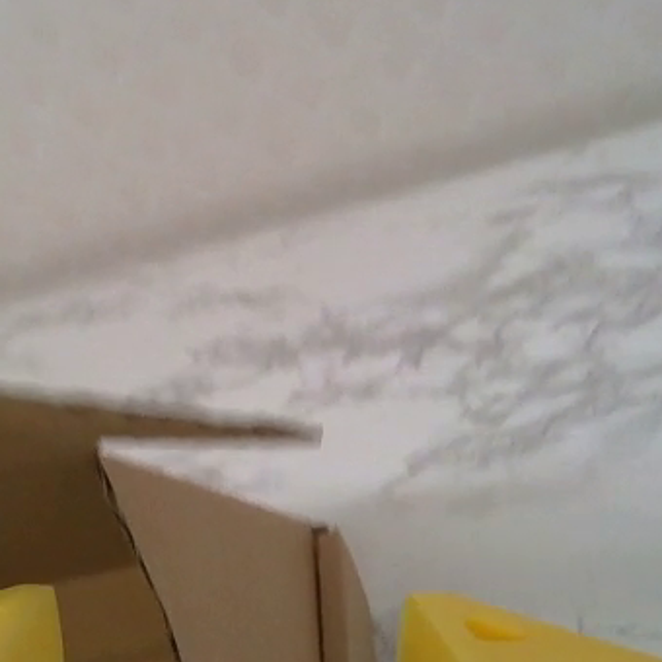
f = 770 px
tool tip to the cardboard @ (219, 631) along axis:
2.0in
